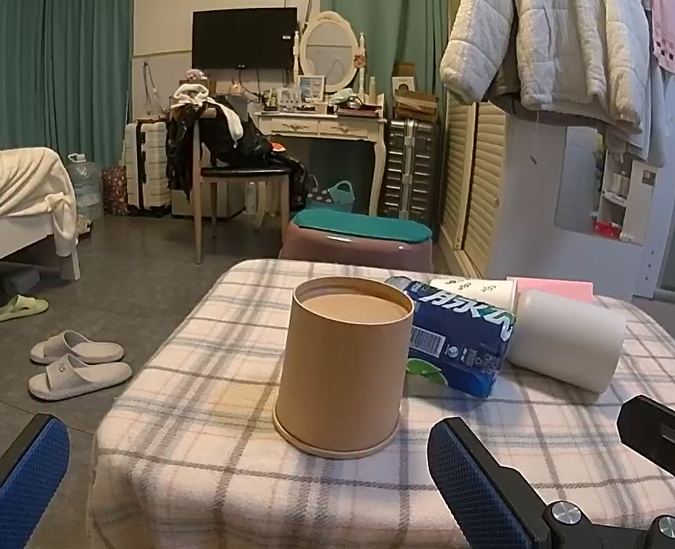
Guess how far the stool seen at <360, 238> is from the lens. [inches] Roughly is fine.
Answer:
36
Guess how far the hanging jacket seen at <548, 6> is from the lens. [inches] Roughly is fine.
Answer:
37
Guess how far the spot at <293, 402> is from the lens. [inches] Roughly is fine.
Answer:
10
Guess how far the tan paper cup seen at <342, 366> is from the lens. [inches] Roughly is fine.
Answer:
9
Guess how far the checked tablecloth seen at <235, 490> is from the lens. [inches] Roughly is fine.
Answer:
8
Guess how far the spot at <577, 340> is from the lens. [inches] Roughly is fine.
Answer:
13
